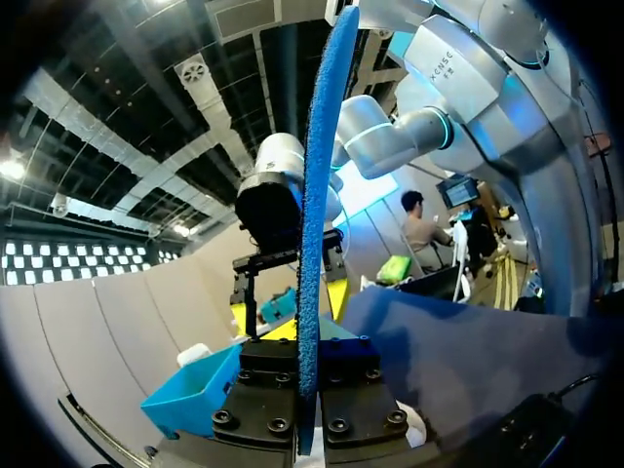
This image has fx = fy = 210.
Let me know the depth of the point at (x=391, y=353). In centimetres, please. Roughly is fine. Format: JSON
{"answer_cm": 41}
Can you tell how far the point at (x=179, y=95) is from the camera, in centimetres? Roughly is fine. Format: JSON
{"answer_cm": 273}
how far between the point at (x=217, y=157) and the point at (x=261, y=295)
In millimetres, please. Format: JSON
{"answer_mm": 4454}
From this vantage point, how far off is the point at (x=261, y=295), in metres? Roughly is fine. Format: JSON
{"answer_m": 2.38}
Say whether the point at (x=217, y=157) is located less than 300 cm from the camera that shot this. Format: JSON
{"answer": false}
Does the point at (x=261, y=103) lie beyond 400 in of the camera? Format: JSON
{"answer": false}
